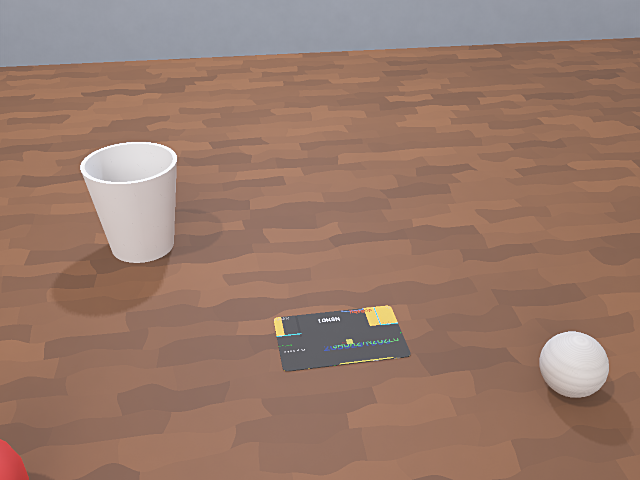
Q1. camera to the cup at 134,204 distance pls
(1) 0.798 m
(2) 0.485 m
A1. 2

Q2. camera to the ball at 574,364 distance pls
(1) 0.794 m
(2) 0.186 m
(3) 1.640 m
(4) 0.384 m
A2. 4

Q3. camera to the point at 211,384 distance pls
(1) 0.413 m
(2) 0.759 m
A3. 1

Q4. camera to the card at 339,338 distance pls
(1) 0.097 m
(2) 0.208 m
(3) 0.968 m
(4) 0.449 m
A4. 4

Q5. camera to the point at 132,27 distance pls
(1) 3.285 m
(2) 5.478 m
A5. 1

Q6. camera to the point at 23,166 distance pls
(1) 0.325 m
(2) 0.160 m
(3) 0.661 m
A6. 3

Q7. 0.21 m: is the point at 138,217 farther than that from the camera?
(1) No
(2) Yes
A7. 2

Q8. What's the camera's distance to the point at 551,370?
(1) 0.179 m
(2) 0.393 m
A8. 2

